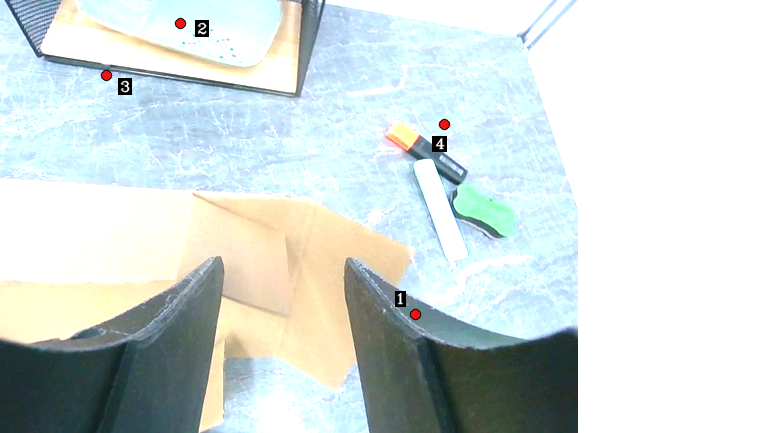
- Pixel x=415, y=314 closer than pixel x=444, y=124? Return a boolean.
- True
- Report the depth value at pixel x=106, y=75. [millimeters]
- 398 millimeters.
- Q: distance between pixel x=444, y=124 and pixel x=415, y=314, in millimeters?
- 428 millimeters.
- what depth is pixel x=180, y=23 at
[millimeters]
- 412 millimeters.
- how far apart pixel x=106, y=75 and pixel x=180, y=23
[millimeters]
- 106 millimeters.
